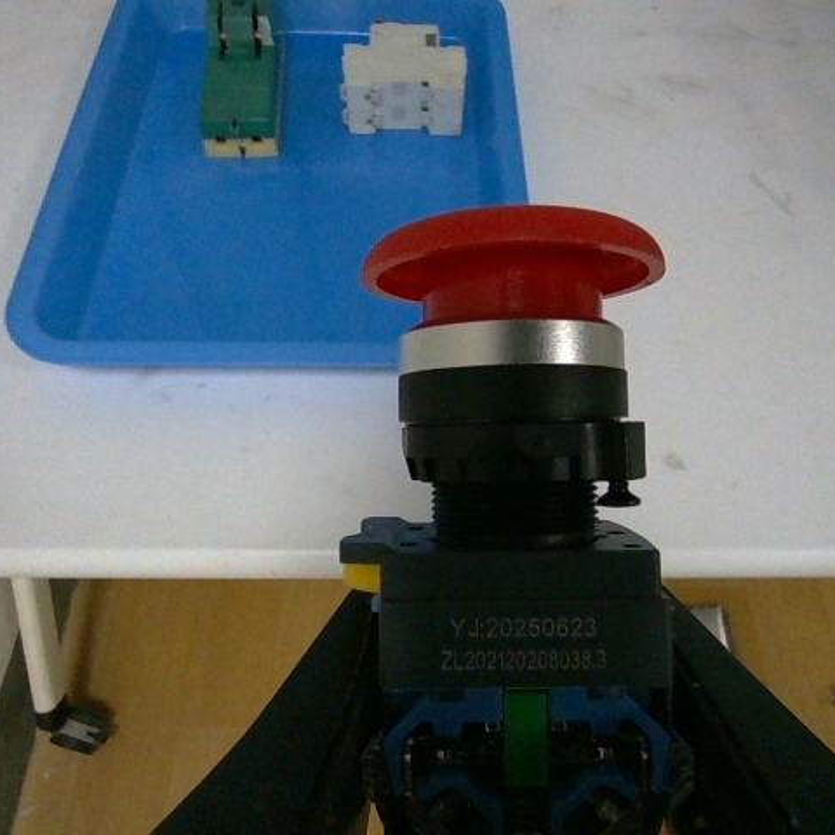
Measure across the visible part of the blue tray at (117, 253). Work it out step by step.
Actual size ≈ 26.3 cm
Edges: (51, 183), (524, 183)
Size in the image = 524 - 51 = 473 px
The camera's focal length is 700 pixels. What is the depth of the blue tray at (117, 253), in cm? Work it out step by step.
Depth = focal length * actual size / size in the image = 700 * 26.3 / 473 = 38.9 cm
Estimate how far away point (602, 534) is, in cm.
8.0
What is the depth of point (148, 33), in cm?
45.7
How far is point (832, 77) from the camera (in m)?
0.535
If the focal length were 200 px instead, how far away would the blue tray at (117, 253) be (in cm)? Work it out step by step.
Depth = focal length * actual size / size in the image = 200 * 26.3 / 473 = 11.1 cm
